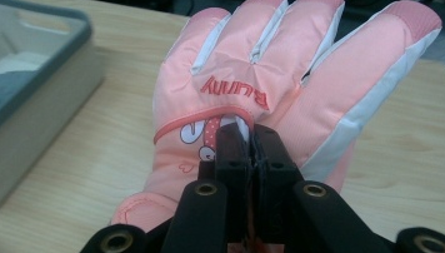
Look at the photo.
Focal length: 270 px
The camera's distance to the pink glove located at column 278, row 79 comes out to 5.1 inches.
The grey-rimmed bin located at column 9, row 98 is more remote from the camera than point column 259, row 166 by 6.5 inches.
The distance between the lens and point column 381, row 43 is 4.7 inches.
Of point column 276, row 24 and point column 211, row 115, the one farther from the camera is point column 276, row 24.
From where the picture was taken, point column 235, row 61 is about 5.6 inches away.
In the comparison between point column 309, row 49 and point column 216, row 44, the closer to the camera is point column 309, row 49.
